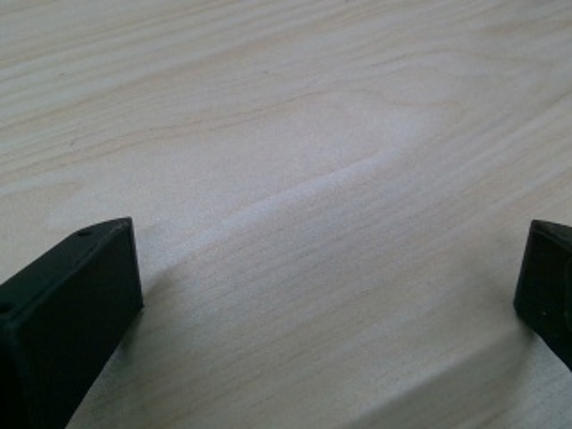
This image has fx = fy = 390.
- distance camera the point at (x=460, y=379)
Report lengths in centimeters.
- It's 9.3 centimeters away.
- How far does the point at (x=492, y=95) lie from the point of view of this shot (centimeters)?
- Roughly 12.9 centimeters.
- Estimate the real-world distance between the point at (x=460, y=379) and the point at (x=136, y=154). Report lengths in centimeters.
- My estimate is 11.0 centimeters.
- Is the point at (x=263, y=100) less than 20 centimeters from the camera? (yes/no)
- Yes.
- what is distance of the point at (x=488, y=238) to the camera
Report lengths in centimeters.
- It's roughly 10.8 centimeters from the lens.
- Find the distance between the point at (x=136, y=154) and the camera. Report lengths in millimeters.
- It's roughly 122 millimeters from the lens.
